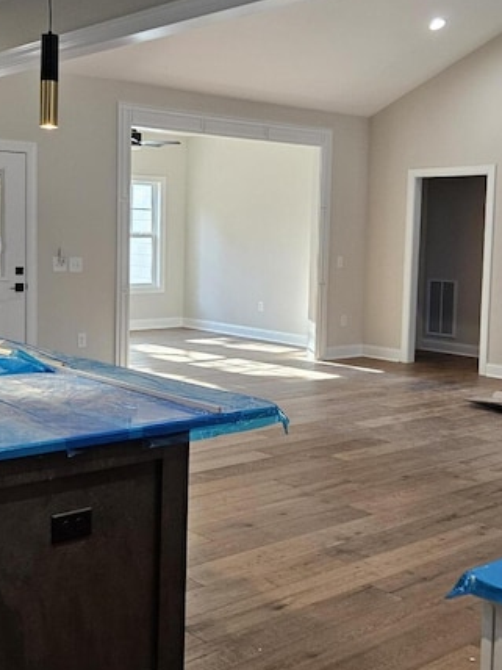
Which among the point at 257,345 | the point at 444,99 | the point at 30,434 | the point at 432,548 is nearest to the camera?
the point at 30,434

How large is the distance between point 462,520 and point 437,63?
5792 mm

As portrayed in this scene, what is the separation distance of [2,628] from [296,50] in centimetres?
661

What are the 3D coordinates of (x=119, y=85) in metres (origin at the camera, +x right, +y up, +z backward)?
(-1.21, 2.29, -7.86)

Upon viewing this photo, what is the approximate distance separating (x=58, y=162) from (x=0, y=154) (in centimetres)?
55

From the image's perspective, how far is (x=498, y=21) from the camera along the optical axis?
8.10 metres

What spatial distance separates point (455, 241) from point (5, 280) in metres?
5.53

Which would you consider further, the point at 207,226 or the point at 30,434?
the point at 207,226

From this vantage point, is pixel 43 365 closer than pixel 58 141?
Yes

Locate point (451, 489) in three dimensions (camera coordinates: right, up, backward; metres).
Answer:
(1.07, -0.82, -4.80)

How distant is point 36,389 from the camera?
264 centimetres

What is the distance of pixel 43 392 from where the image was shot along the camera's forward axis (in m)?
2.60

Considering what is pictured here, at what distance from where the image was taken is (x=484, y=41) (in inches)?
333

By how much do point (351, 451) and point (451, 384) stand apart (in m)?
2.96

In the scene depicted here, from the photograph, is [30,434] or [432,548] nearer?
[30,434]

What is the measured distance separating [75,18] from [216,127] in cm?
426

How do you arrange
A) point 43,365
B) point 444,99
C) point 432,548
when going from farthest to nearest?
point 444,99, point 432,548, point 43,365

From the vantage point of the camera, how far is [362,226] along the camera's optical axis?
9.84m

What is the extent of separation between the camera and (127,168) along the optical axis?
8.01 metres

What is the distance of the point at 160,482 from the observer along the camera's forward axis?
90.7 inches

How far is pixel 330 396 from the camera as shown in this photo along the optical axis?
740 centimetres

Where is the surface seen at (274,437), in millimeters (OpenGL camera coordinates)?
(152, -679, -5888)

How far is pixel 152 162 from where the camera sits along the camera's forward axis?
11.5 meters
